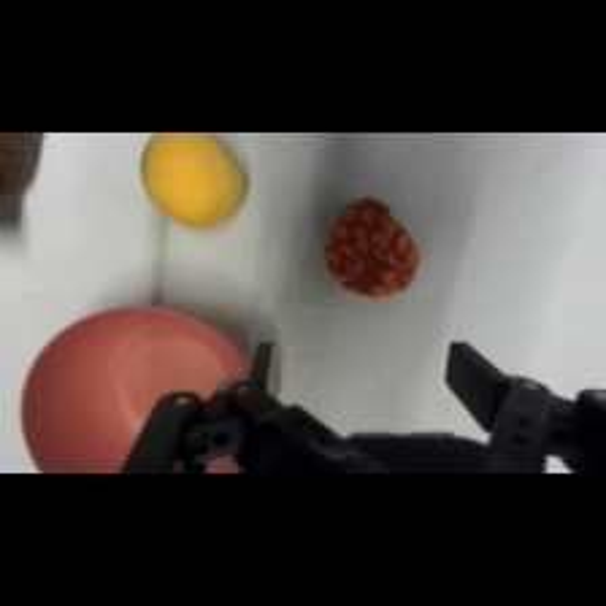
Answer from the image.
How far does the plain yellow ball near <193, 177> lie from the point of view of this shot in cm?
20.3 centimetres
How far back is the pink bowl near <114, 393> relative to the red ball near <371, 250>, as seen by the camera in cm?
5.9 centimetres
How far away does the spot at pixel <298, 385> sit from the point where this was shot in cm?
29.0 centimetres
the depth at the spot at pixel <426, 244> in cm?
26.6 centimetres
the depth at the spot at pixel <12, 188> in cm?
24.3 centimetres
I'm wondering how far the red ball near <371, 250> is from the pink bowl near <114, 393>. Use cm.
24.4 centimetres
